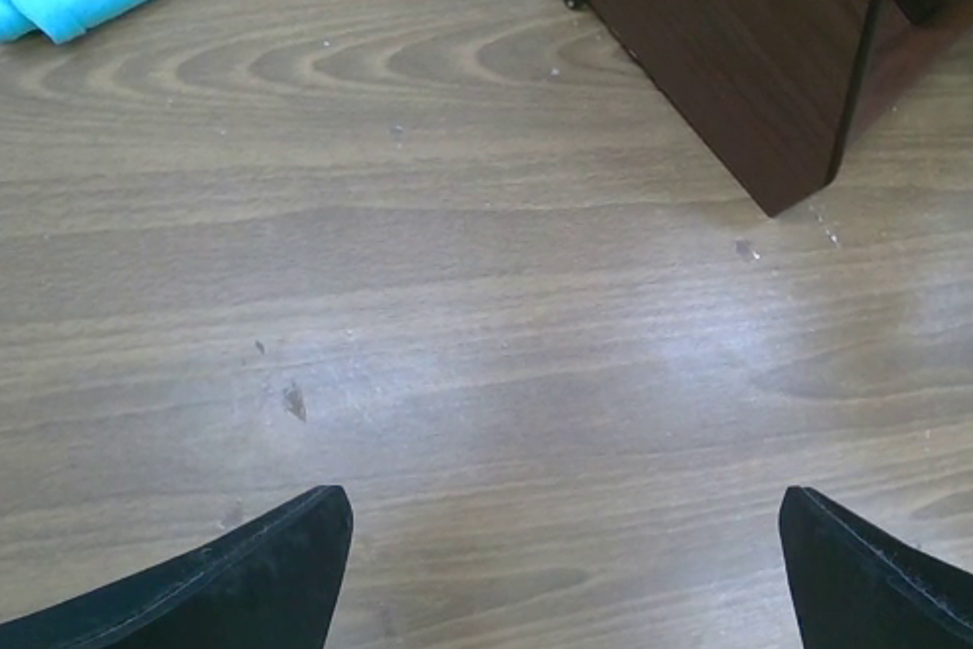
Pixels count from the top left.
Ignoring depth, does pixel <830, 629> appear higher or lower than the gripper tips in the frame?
Lower
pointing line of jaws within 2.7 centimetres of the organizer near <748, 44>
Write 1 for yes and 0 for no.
0
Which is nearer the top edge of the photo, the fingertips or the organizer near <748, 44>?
The organizer near <748, 44>
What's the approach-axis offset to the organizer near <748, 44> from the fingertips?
Approx. 184 millimetres
